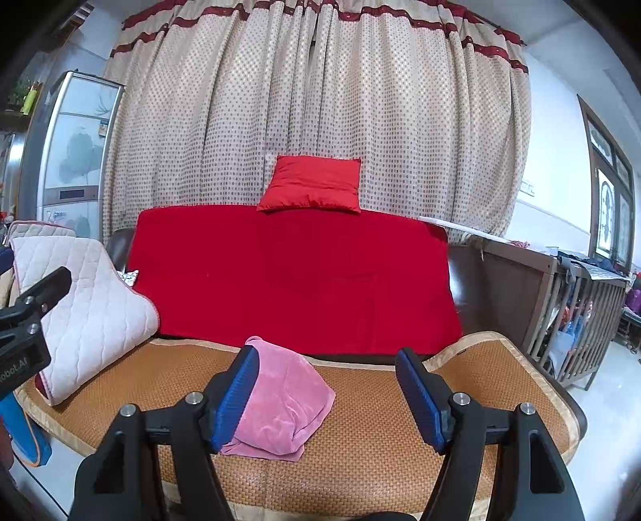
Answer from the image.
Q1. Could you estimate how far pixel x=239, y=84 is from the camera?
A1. The camera is 75.1 centimetres from pixel x=239, y=84.

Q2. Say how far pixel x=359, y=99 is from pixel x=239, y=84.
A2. The distance is about 51.3 centimetres.

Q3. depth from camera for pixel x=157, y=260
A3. I'd say 86.7 centimetres.

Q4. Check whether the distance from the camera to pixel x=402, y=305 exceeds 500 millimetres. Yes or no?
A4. Yes.

